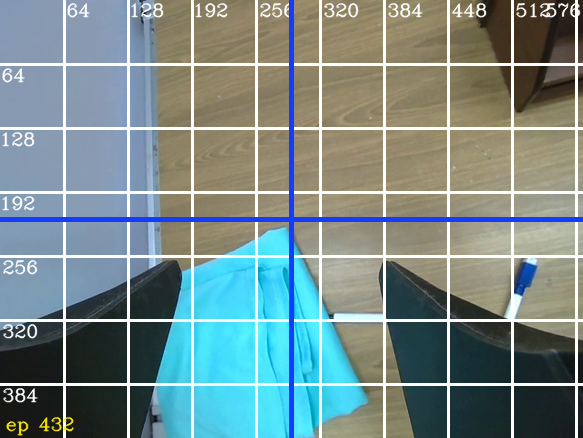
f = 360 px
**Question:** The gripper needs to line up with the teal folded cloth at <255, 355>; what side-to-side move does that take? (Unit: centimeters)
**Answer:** That's 3.4 centimeters left.

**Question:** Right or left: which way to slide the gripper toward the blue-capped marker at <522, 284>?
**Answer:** Right!

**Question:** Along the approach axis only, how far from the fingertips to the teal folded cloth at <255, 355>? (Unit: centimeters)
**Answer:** 5.1 centimeters forward.

